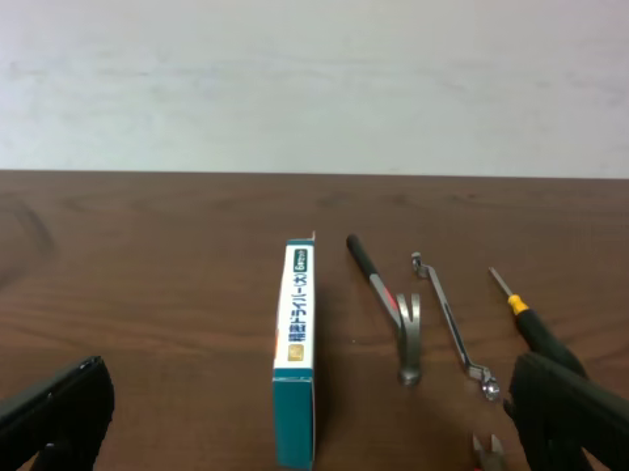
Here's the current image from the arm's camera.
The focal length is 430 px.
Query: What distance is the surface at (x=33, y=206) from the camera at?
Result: about 20.4 in
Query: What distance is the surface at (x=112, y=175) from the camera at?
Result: about 23.7 in
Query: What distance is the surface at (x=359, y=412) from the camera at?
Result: about 11.0 in
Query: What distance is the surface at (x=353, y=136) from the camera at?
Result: about 22.8 in
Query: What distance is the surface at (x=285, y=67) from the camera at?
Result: about 20.8 in
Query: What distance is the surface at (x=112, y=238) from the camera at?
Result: about 17.9 in
